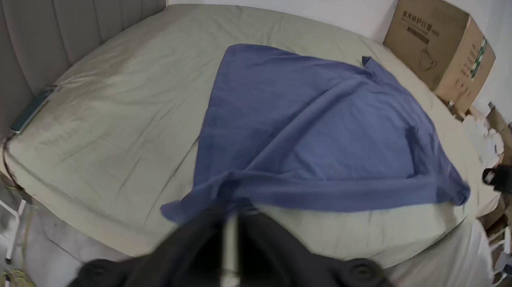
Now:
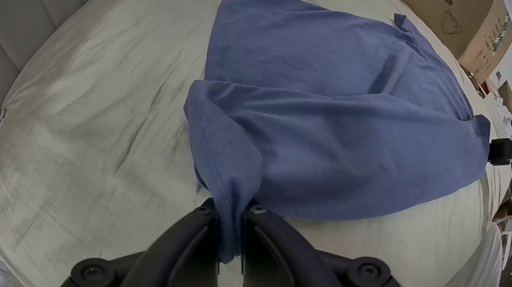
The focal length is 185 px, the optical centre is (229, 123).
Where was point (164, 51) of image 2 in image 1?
[191, 72]
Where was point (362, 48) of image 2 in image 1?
[317, 79]
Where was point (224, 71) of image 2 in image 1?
[223, 85]
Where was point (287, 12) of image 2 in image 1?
[269, 57]
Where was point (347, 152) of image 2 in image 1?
[286, 125]
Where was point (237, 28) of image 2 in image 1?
[235, 65]
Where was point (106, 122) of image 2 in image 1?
[155, 100]
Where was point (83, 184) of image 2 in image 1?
[136, 126]
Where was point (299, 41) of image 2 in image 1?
[271, 73]
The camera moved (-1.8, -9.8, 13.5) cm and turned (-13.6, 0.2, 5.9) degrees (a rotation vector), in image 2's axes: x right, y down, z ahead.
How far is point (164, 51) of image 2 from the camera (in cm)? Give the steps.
Same point in image 1: (191, 72)
Lens distortion: too large to triangulate
Depth ~ 21.3 cm
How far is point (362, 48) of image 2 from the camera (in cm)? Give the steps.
Same point in image 1: (317, 79)
Lens distortion: too large to triangulate
Depth ~ 22.2 cm
